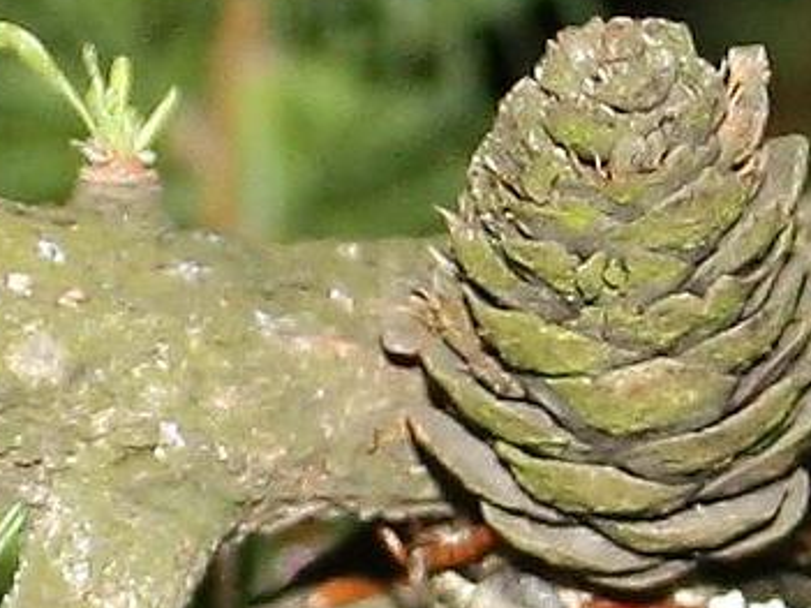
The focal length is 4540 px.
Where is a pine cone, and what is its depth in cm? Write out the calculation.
Position in the image: (627, 315)
Opposite edges: (627, 588), (631, 21)
Apparent size = √((631 - 627)² + (588 - 21)²) = 567 px
Actual size ≈ 3.0 cm
Distance from the camera = focal length × actual size / apparent size = 4540 × 3.0 / 567 = 24.0 cm
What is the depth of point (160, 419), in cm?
25.1
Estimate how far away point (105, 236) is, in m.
0.255
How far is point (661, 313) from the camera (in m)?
0.237
